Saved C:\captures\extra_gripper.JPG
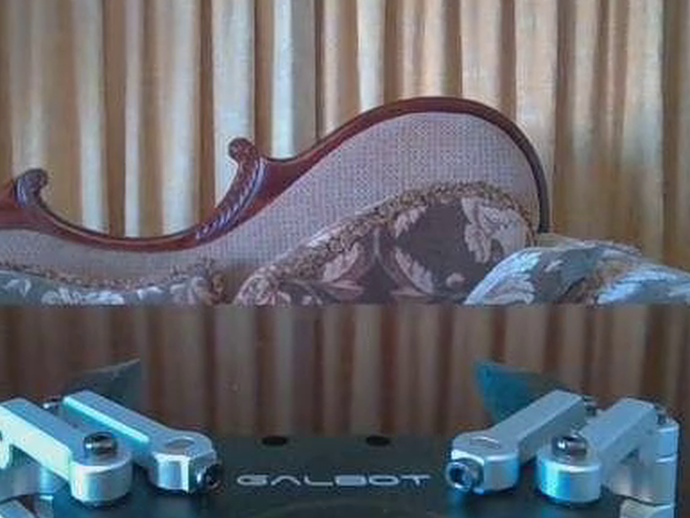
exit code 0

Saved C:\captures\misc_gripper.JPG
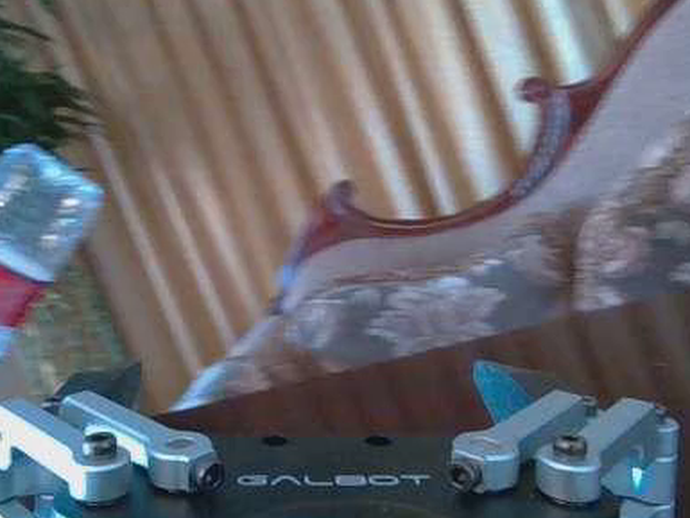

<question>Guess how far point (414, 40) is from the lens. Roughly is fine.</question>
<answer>2.3 m</answer>
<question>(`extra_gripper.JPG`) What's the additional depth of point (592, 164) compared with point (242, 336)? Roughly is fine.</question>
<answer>1.9 m</answer>
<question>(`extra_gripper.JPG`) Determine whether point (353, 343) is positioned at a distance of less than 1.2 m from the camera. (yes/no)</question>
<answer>yes</answer>
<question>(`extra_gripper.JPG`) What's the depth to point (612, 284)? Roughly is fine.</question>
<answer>1.3 m</answer>
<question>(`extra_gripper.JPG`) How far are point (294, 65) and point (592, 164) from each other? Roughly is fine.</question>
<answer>1.1 m</answer>
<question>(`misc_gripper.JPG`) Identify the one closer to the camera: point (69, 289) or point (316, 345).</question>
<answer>point (316, 345)</answer>
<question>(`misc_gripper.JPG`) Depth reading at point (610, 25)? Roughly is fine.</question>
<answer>2.2 m</answer>
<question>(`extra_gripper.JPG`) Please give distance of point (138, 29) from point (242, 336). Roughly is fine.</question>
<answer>2.0 m</answer>
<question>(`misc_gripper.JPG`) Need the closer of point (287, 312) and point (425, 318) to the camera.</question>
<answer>point (425, 318)</answer>
